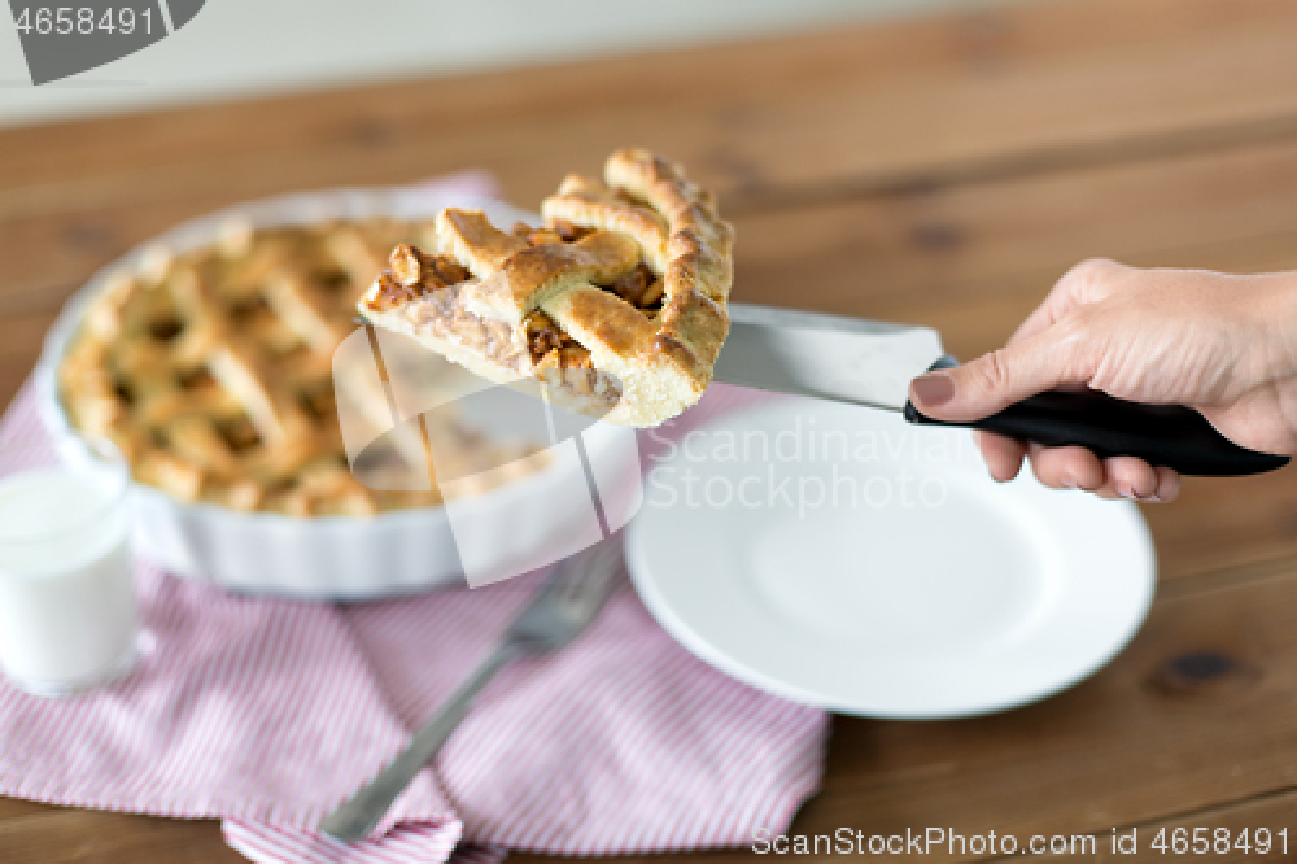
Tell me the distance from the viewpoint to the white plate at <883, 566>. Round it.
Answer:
80 centimeters
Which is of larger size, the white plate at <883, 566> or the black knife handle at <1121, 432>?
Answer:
the white plate
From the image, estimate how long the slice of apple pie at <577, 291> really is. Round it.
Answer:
12 centimeters
